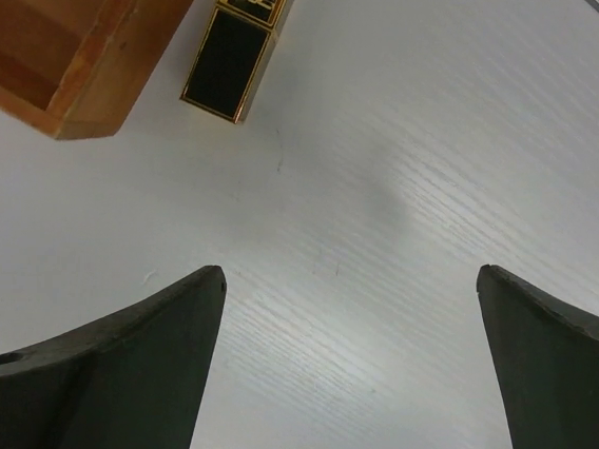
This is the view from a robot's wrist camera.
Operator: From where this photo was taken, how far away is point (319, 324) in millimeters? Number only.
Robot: 213
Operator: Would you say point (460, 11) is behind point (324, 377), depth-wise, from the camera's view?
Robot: no
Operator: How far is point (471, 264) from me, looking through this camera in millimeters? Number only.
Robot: 206
